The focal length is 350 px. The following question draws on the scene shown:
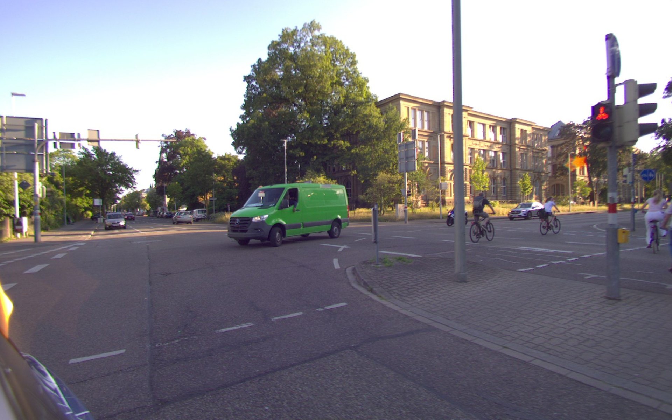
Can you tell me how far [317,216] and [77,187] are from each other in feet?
199

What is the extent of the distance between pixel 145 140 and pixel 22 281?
15.8 metres

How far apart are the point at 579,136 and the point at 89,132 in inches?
3421

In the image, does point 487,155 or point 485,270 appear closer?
point 485,270

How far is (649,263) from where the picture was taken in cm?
771

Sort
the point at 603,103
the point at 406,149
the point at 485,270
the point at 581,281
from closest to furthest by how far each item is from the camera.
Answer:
1. the point at 603,103
2. the point at 581,281
3. the point at 485,270
4. the point at 406,149

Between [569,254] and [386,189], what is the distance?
24.3 metres

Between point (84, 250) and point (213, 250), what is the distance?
596 centimetres

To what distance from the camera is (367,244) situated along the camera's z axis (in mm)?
12848

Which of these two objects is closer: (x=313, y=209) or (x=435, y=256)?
(x=435, y=256)

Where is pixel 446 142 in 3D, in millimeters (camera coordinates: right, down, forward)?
(17267, -9656, 52144)

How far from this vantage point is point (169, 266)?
908cm

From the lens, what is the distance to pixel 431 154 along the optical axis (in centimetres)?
5185

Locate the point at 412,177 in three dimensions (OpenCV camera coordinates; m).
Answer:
(8.24, -3.04, 35.40)

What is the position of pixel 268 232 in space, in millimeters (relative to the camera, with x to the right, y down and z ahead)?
(-2190, 817, 12213)

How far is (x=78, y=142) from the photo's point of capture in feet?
64.6

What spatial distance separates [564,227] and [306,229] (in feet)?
54.4

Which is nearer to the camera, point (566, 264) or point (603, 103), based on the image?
point (603, 103)

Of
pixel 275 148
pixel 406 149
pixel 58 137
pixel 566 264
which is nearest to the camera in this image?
pixel 566 264

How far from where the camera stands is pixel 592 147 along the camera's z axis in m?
69.3

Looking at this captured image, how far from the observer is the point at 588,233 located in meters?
16.4

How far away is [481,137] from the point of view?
196 feet

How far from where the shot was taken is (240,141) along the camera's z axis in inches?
1769
